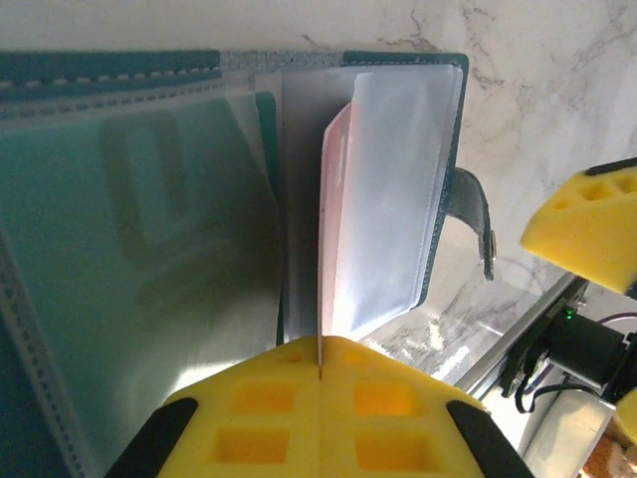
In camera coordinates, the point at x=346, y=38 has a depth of 4.0 inches.
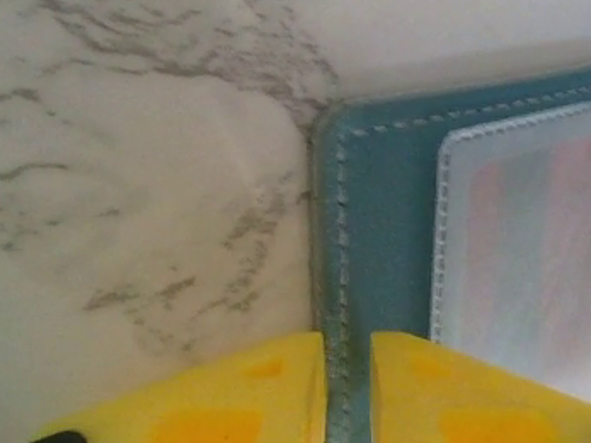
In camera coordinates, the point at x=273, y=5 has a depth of 2.9 inches.
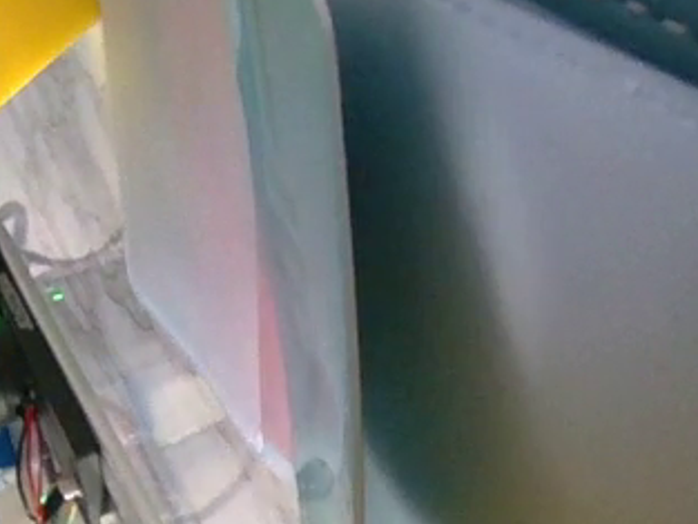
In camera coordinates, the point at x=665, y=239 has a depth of 2.4 inches.
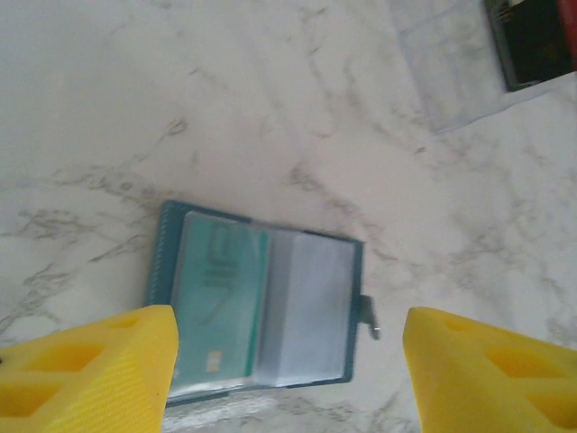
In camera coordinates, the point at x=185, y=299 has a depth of 7.1 inches.
